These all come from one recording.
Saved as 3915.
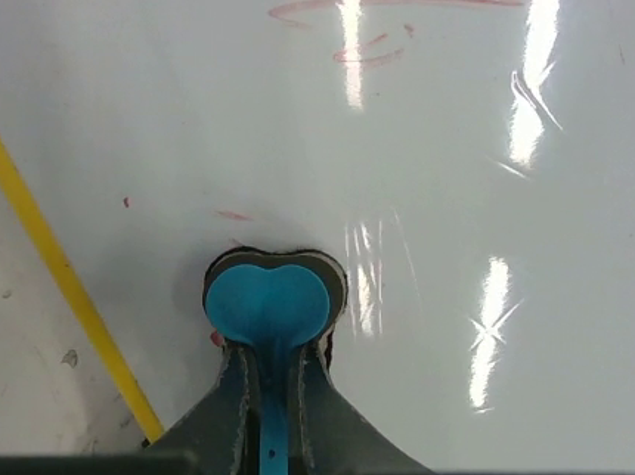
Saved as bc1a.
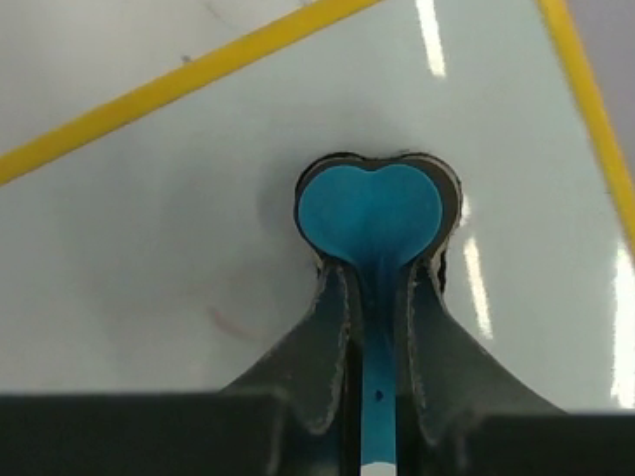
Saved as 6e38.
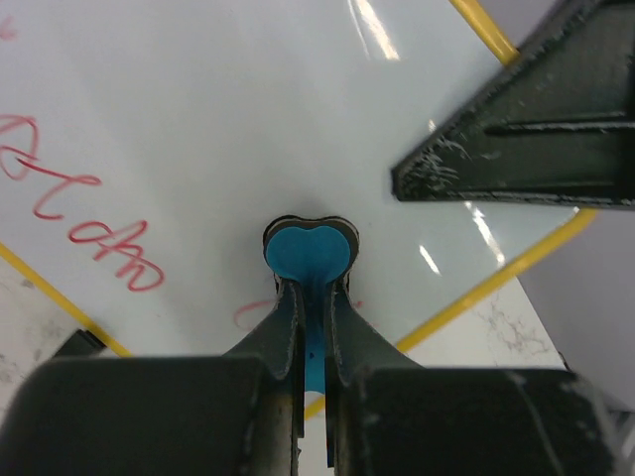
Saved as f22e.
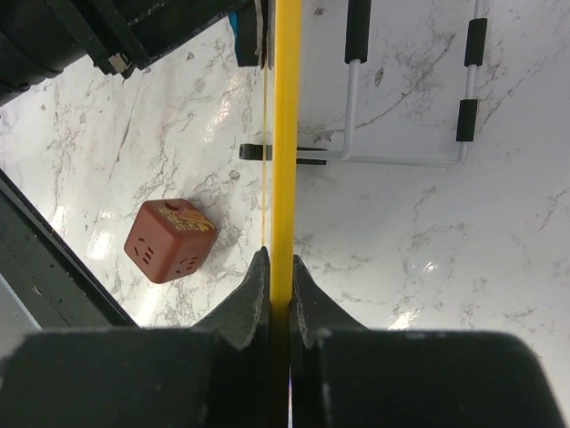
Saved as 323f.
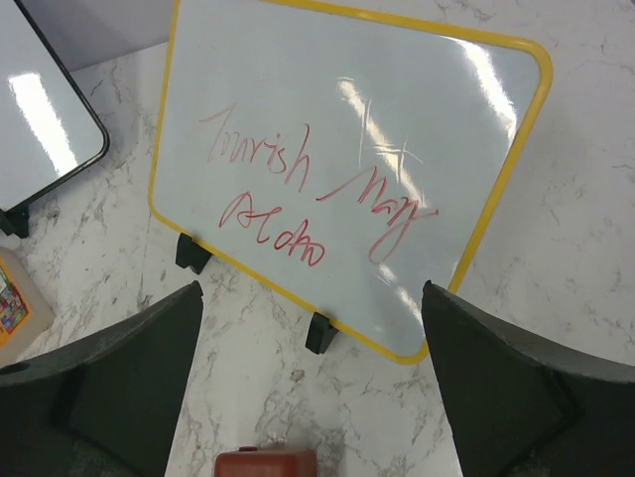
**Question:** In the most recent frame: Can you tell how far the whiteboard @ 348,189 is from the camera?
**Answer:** About 0.272 m.

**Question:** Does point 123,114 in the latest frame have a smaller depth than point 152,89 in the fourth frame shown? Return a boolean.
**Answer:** False

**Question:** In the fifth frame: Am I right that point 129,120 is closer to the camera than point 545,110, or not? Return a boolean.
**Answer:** False

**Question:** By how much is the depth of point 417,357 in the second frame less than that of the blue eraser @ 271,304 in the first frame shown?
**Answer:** 0.037 m.

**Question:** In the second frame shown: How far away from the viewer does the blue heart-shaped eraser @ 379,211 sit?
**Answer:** About 0.139 m.

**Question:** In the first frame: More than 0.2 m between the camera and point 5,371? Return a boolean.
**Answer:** False

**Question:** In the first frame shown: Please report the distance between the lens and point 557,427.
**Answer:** About 0.190 m.

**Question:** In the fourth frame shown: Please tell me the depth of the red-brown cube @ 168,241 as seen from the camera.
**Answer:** About 0.304 m.

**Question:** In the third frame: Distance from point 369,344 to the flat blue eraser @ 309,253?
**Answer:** About 0.052 m.

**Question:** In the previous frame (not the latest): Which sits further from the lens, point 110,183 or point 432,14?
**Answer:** Point 110,183.

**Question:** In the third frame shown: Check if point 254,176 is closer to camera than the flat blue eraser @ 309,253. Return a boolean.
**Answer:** False

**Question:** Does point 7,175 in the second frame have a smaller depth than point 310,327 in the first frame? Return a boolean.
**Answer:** False

